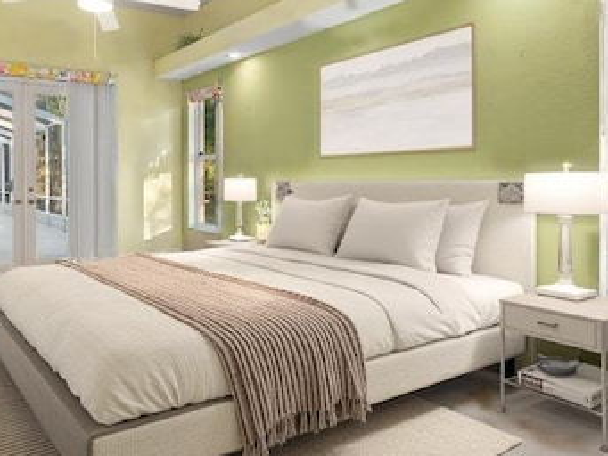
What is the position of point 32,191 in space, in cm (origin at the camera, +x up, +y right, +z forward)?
(41, -310, 623)

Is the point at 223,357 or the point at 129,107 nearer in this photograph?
the point at 223,357

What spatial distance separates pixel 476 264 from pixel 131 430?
100 inches

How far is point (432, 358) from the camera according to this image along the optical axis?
2.97m

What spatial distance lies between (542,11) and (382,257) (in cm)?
174

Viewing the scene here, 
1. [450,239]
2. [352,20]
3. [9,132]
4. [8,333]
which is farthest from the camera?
[9,132]

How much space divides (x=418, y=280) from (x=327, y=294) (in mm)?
609

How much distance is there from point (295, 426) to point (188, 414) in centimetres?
51

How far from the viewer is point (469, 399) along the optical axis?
3.26 meters

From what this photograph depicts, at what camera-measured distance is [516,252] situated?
11.8 feet

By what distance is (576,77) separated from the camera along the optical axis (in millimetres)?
3334

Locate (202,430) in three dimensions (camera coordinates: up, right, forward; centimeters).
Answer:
(-73, -37, 211)

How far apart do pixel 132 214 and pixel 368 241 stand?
401cm

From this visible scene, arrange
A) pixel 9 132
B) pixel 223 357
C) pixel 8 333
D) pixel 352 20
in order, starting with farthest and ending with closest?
pixel 9 132
pixel 352 20
pixel 8 333
pixel 223 357

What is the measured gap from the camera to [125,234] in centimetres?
687

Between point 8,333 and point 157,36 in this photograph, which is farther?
point 157,36

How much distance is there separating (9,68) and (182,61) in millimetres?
1894

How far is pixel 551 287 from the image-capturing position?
318 cm

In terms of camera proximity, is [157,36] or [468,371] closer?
[468,371]

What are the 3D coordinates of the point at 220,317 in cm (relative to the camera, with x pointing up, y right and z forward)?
(-37, -35, 239)

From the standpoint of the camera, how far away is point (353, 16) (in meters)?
4.61

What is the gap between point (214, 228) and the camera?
263 inches

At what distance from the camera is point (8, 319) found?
10.0 ft
